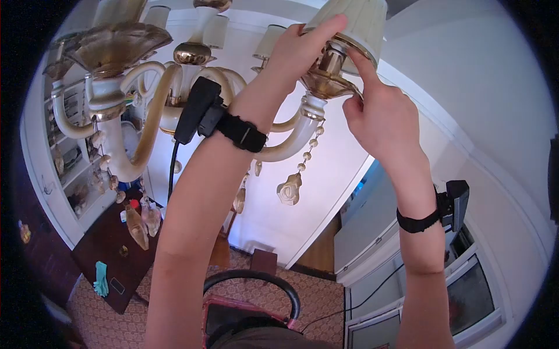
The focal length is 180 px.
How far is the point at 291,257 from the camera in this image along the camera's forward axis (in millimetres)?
2351

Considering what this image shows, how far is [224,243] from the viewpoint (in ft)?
6.56

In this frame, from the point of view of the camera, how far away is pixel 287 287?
61.3cm

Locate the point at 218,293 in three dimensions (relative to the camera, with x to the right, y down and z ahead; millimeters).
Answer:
(-915, 1471, 1829)

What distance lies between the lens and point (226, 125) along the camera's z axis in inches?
6.55

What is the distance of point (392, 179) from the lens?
6.89 inches

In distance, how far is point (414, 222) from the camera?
0.18 m

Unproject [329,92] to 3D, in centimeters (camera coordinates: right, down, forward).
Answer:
(5.6, -12.1, 22.8)

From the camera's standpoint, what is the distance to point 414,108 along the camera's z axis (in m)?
0.16

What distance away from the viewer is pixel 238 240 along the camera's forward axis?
2.25 meters

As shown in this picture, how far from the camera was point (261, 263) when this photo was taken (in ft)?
6.47

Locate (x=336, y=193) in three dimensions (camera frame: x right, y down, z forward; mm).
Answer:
(398, 128, 1506)
